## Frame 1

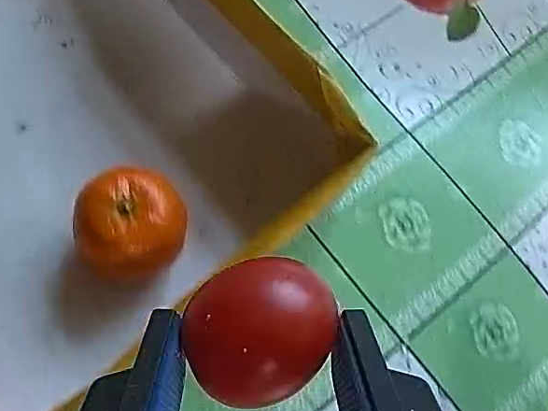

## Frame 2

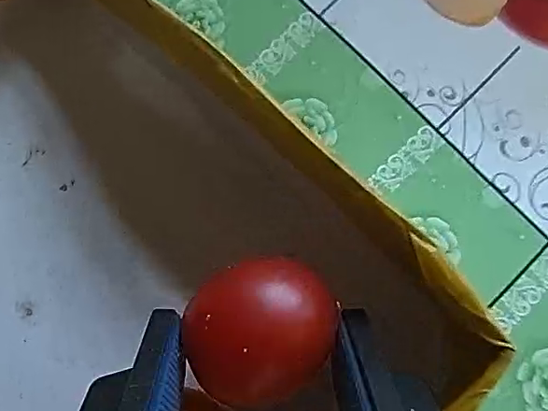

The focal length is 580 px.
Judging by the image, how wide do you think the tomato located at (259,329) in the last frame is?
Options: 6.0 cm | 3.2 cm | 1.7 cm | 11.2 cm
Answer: 3.2 cm
